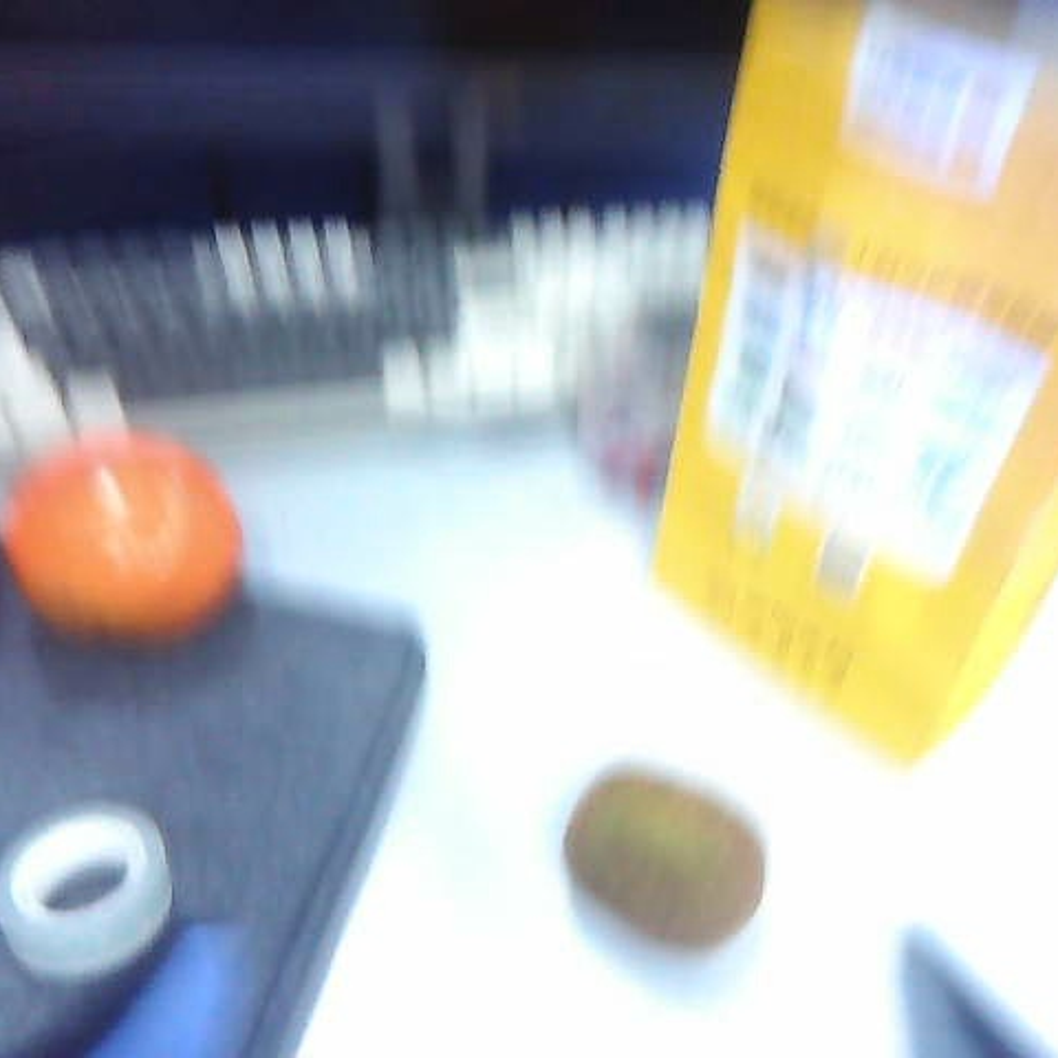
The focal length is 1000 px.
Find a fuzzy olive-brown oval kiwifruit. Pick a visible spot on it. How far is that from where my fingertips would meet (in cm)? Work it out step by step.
Where the fingertips would meet: pixel (551, 932), depth ≈ 9.5 cm
Fuzzy olive-brown oval kiwifruit: pixel (653, 847), depth ≈ 32.5 cm
Forward = object depth − fingertip depth = 32.5 − 9.5 = 23.0 cm
Right of the fingertips ≈ 1.1 cm
Down from the fingertips ≈ 6.5 cm
Straight-line distance = √(forward² + right² + down²) = √(23.0² + 1.1² + 6.5²) = 23.9 cm
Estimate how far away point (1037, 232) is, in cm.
28.0
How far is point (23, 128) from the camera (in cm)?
50.5
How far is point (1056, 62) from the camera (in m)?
0.262
